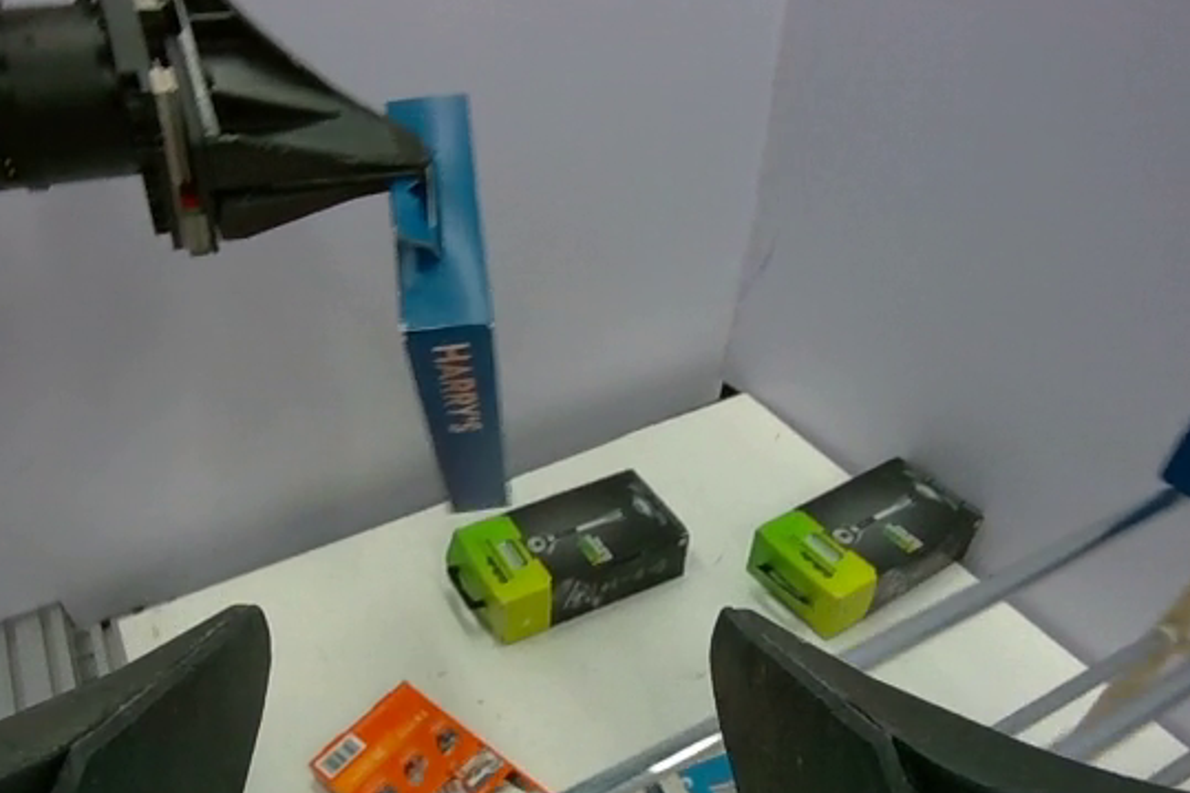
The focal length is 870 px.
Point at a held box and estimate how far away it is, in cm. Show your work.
Pixel: (449, 328)
Opposite edges: (398, 309), (490, 299)
Apparent size = √((490 − 398)² + (309 − 299)²) = 93 px
Real size ≈ 3.3 cm
Depth = focal length × real size / apparent size = 870 × 3.3 / 93 = 30.9 cm
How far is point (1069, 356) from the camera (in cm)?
63.6
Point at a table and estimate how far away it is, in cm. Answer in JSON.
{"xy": [341, 648], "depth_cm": 73.9}
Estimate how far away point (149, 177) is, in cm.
29.8
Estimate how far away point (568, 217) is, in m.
0.780
